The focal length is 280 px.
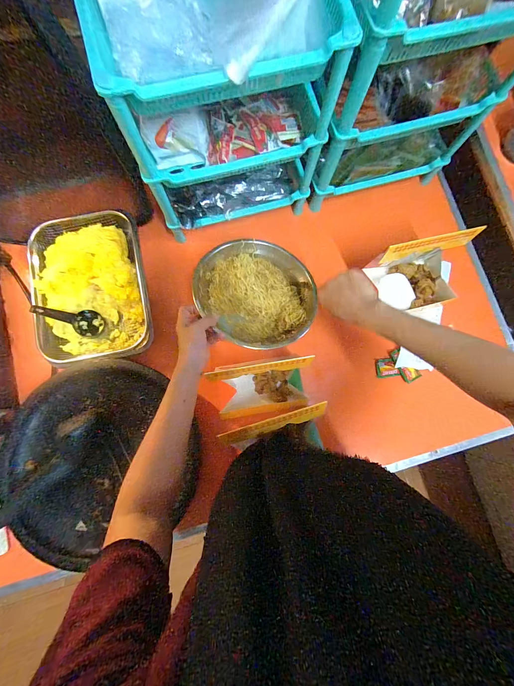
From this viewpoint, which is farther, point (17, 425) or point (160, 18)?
point (17, 425)

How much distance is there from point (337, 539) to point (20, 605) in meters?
0.615

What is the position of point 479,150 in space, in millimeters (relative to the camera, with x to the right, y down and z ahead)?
(461, -399, 578)

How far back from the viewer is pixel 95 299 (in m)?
0.572

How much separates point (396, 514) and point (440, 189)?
672 millimetres

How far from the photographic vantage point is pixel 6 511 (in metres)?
0.454

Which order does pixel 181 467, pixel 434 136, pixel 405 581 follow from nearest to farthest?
pixel 405 581, pixel 181 467, pixel 434 136

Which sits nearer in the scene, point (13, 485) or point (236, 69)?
point (236, 69)

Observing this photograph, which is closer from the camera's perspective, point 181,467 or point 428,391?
point 181,467

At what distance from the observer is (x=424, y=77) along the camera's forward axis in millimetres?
445

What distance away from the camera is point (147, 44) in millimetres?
312

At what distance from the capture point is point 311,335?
55.8 cm

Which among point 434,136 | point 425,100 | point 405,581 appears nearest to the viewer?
point 405,581

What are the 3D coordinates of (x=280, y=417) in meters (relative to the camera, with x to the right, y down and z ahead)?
(0.036, 0.114, 0.428)

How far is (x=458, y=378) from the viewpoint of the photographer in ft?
1.111

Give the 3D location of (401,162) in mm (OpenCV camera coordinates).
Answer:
(299, -374, 578)

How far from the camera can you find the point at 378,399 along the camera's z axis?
1.986ft

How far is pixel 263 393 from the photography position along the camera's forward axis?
56.3 centimetres

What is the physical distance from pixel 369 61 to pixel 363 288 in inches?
11.00

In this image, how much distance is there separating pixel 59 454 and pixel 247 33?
0.671m

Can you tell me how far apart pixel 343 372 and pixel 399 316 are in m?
0.228

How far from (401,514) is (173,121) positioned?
628 millimetres

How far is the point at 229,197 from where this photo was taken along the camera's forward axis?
560mm
